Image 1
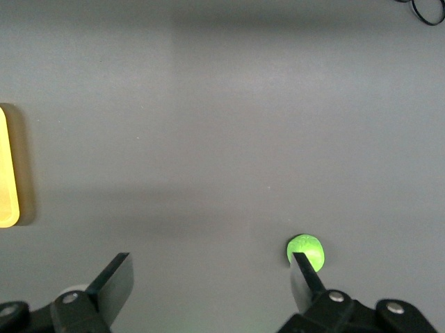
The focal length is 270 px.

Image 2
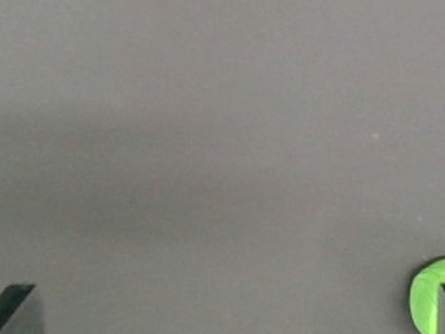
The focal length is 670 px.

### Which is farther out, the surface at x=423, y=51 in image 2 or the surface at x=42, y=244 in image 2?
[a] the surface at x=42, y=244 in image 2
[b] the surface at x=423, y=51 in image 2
a

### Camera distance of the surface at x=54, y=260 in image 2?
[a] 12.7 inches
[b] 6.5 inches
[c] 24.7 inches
c

